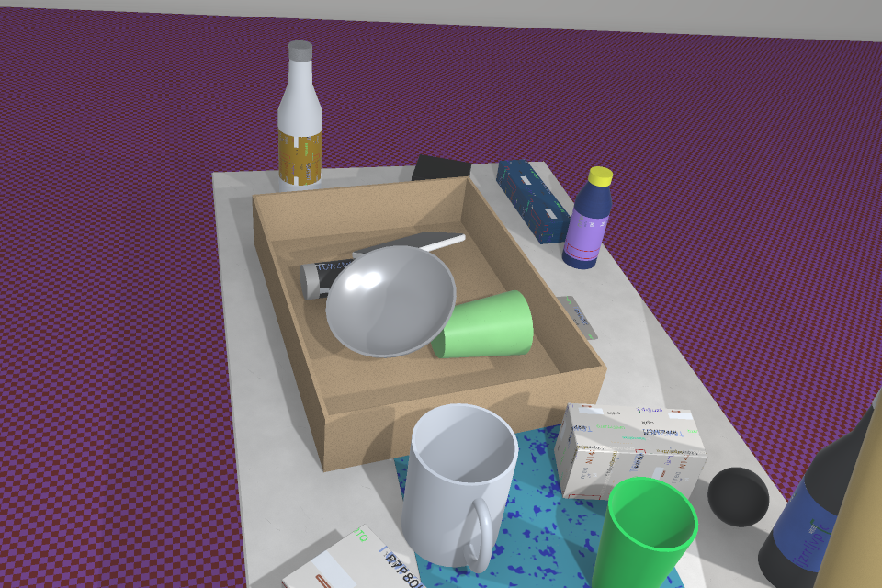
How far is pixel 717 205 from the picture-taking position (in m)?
2.552

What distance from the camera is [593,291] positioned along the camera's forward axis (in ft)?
3.523

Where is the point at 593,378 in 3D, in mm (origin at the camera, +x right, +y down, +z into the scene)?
(160, 88, 842)

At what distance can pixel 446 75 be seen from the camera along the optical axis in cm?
313.1

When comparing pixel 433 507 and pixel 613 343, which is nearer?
pixel 433 507

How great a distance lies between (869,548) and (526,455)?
0.388m

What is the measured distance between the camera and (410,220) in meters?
1.135

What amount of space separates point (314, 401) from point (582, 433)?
0.853ft

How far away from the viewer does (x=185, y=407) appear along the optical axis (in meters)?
1.643

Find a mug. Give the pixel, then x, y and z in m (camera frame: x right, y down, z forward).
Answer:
[453,504], at (0.010, 0.174, 0.665)

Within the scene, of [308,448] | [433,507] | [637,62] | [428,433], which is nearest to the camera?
[433,507]

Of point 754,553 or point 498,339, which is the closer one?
point 754,553

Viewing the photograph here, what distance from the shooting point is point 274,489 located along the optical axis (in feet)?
2.513

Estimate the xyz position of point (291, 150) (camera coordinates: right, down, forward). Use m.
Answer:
(-0.203, -0.196, 1.096)

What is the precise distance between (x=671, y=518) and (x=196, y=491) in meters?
1.045

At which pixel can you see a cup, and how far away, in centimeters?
(648, 524), 70.2 centimeters

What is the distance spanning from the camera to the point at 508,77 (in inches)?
125.36

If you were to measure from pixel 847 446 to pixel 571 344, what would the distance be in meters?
0.315

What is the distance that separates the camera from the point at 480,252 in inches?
43.69
